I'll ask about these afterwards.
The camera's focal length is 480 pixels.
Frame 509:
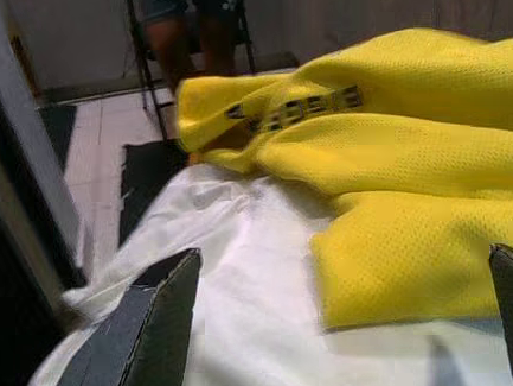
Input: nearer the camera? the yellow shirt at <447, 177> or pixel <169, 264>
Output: The nearer one is pixel <169, 264>.
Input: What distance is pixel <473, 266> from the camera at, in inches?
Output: It's 5.4 in away.
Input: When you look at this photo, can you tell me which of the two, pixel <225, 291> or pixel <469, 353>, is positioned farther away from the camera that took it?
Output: I think pixel <225, 291>.
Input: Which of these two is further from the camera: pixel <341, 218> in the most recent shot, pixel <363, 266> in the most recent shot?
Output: Pixel <341, 218> in the most recent shot is the more distant one.
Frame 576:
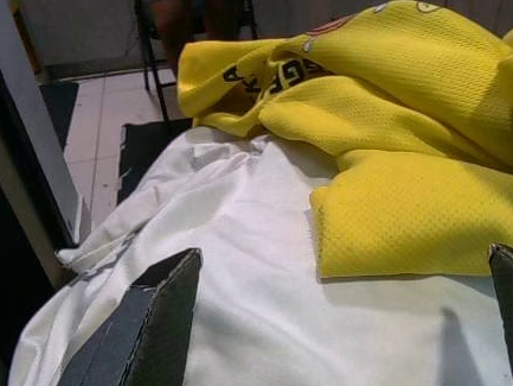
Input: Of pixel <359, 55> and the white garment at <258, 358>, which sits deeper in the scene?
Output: Pixel <359, 55>, by depth.
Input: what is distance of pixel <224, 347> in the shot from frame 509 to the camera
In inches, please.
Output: That's 5.7 in.
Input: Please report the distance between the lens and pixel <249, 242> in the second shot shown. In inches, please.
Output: 6.6 in, roughly.
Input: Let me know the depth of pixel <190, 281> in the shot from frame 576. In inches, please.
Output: Approximately 4.2 in.
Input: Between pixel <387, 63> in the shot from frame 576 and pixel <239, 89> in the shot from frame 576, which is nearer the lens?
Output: Pixel <387, 63> in the shot from frame 576, by the look of it.
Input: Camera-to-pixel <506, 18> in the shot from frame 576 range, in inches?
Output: Roughly 32.0 in.
